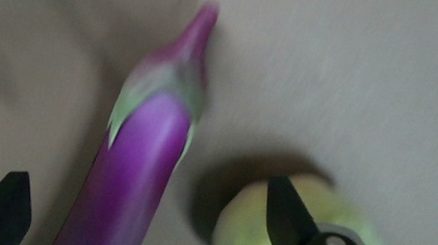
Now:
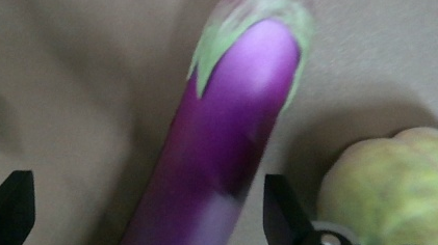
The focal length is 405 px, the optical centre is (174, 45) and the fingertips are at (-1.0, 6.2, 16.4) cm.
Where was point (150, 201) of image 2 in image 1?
[71, 221]
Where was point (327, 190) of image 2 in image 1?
[220, 222]
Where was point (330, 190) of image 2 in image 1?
[221, 223]
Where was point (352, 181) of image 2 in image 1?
[234, 218]
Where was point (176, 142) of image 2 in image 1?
[93, 179]
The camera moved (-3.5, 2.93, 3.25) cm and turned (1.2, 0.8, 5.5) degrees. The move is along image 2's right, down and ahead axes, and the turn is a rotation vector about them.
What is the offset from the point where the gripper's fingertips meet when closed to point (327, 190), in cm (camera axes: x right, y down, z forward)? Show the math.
Match in image 1: (220, 222)
Lens distortion: small
With the camera's turn undone = (220, 222) rotated by (-1.2, -0.8, -5.5) degrees = (232, 227)
Parallax in x = 232 - 327 = -95 px
Pixels from centre = 232 - 174 = 58 px
Depth = (focal length * move right - pixels from centre * move ahead) / parallax = (405 * (-3.5) - 58 * 3.25) / (-95) = (-1417.5 - 188.5) / (-95) = -1606 / (-95) = 16.9 cm
Right of the camera = (x - centre x) * depth / focal length = (327 - 174) * 16.9 / 405 = 6.4 cm
Down from the camera = (y - centre y) * depth / focal length = (190 - 45) * 16.9 / 405 = 6.1 cm
Offset = (right, down, depth) - fingertips = (6.4, 6.1, 16.9) - (-1.0, 6.2, 16.4) = (7.4, -0.1, 0.5) cm
Between the fingers? no
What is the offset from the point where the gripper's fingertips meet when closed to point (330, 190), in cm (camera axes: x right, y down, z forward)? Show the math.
Match in image 1: (221, 223)
Lens distortion: small
With the camera's turn undone = (221, 223) rotated by (-1.2, -0.8, -5.5) degrees = (233, 228)
Parallax in x = 233 - 330 = -97 px
Pixels from centre = 233 - 174 = 59 px
Depth = (focal length * move right - pixels from centre * move ahead) / parallax = (405 * (-3.5) - 59 * 3.25) / (-97) = (-1417.5 - 191.75) / (-97) = -1609.25 / (-97) = 16.6 cm
Right of the camera = (x - centre x) * depth / focal length = (330 - 174) * 16.6 / 405 = 6.4 cm
Down from the camera = (y - centre y) * depth / focal length = (190 - 45) * 16.6 / 405 = 5.9 cm
Offset = (right, down, depth) - fingertips = (6.4, 5.9, 16.6) - (-1.0, 6.2, 16.4) = (7.4, -0.3, 0.2) cm
Between the fingers? no
